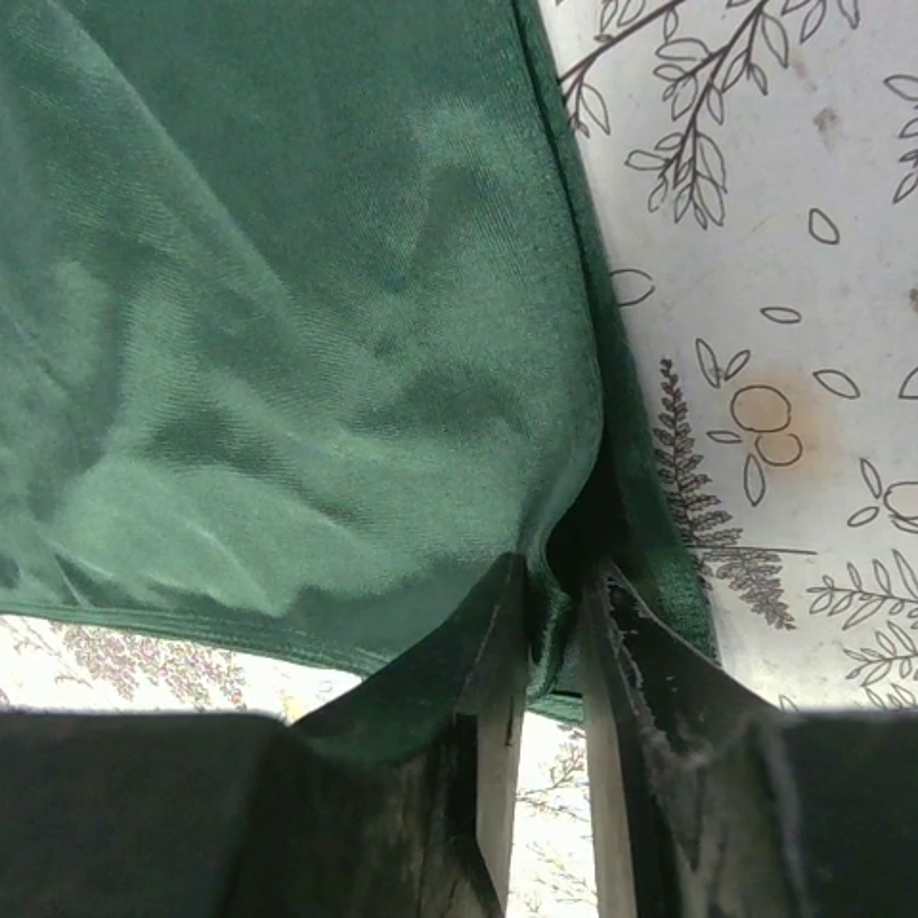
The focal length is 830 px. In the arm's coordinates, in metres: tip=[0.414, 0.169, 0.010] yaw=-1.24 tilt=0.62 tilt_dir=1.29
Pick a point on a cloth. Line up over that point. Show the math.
Cloth: pixel (174, 352)
Where the gripper would land: (560, 561)
Gap right in the picture ≈ -0.098 m
Gap up in the picture ≈ 0.021 m
Picture right, in the arm's axes = (cos(yaw), sin(yaw)) = (cos(-1.24), sin(-1.24)) = (0.325, -0.946)
Picture up, in the arm's axes = (-sin(yaw), cos(yaw)) = (0.946, 0.325)
Move = gap right * picture right + gap up * picture up = -0.098 * (0.325, -0.946) + 0.021 * (0.946, 0.325) = (-0.012, 0.100) m
New position = tip + move = (0.414, 0.169) + (-0.012, 0.100) = (0.402, 0.269) m
Length of the move = sqrt((-0.012)^2 + 0.100^2) = 0.101 m
Lined up before the move (within 0.02 m)? 0.101 >= 0.02, so no
